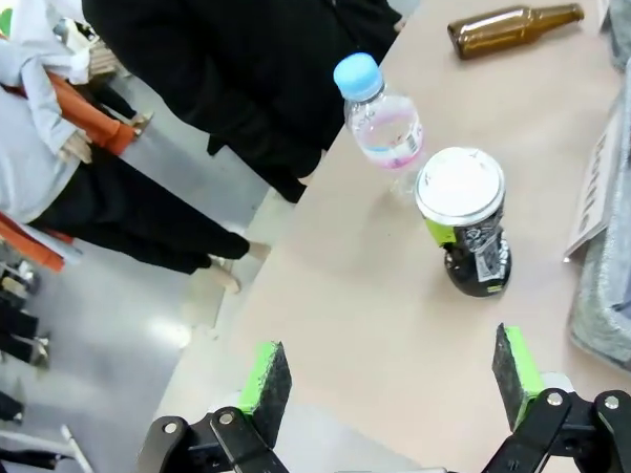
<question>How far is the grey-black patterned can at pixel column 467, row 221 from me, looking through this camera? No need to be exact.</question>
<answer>Estimated at 20 centimetres.</answer>
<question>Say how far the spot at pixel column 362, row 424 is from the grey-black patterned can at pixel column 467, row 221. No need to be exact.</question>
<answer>It comes to 20 centimetres.</answer>
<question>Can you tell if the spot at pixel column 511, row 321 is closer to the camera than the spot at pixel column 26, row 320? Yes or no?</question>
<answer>yes</answer>
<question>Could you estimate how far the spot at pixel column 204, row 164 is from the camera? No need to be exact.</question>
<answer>234 centimetres or so.</answer>
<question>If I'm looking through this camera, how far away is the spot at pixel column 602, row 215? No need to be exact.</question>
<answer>That's 21 centimetres.</answer>
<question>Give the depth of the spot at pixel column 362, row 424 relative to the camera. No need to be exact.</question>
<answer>Somewhere near 29 centimetres.</answer>
